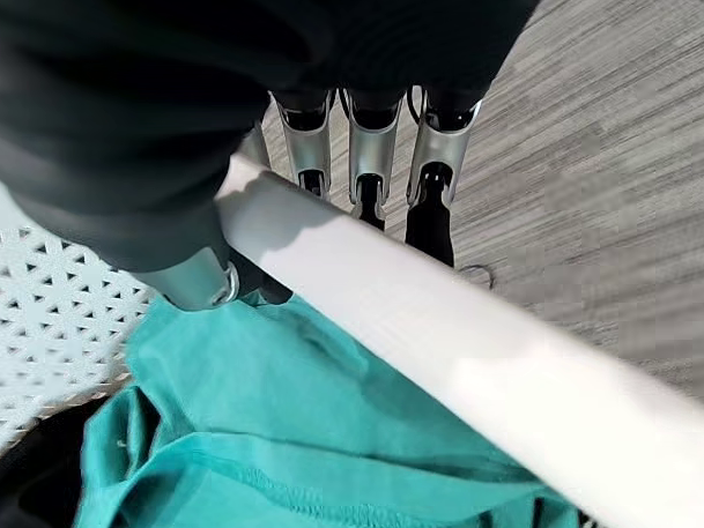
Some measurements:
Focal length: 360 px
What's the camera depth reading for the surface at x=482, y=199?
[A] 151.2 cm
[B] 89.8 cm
B
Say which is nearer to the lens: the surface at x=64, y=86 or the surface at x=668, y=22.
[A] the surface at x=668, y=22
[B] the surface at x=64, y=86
B
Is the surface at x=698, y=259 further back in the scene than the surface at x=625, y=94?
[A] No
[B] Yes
A
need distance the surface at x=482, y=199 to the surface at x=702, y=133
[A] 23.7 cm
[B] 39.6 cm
B
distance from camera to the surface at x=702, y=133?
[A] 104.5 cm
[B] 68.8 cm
B
